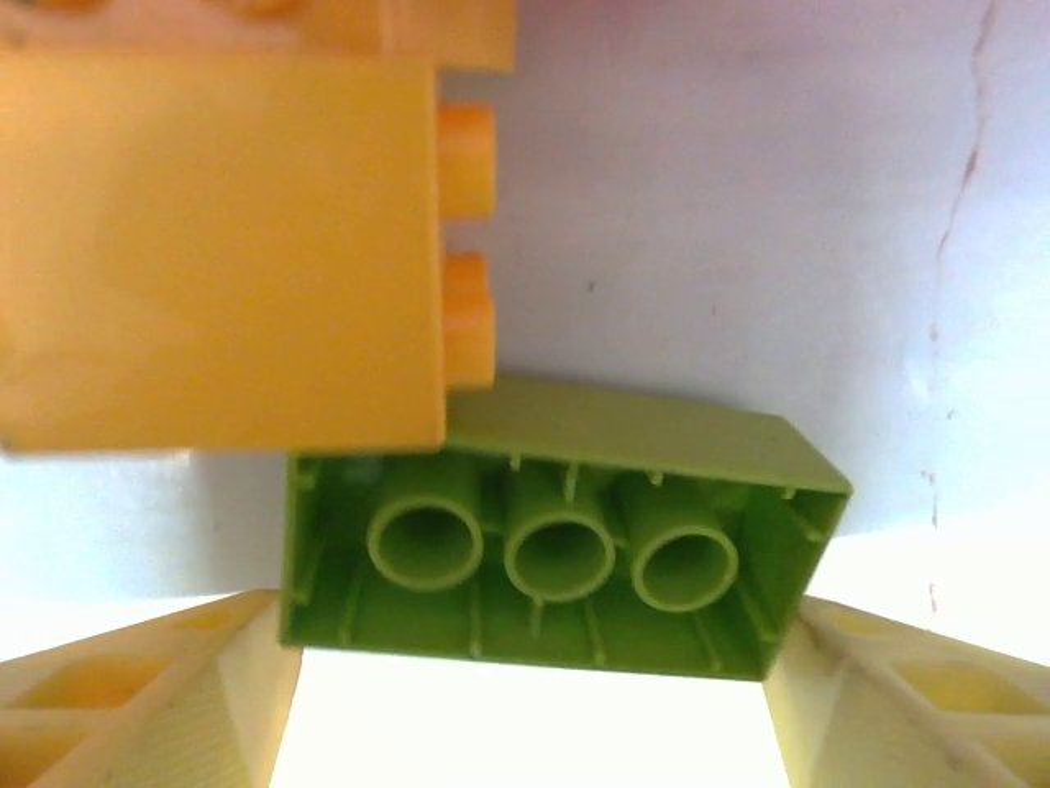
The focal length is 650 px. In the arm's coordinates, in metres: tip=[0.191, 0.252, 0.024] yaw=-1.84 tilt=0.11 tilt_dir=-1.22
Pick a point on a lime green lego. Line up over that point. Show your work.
Lime green lego: pixel (588, 526)
Where the gripper would land: (531, 624)
Offset right in the picture ≈ 0.006 m
Offset up in the picture ≈ 0.021 m
Picture right, in the arm's axes = (cos(yaw), sin(yaw)) = (cos(-1.84), sin(-1.84)) = (-0.266, -0.964)
Picture up, in the arm's axes = (-sin(yaw), cos(yaw)) = (0.964, -0.266)
Move = offset right × picture right + offset up × picture up = 0.006 × (-0.266, -0.964) + 0.021 × (0.964, -0.266) = (0.019, -0.011) m
Goal = tip + move = (0.191, 0.252) + (0.019, -0.011) = (0.210, 0.241) m
Length of the move = √(0.019² + (-0.011)²) = 0.022 m
Lined up to begin with (within 0.02 m)? 0.022 ≥ 0.02, so no
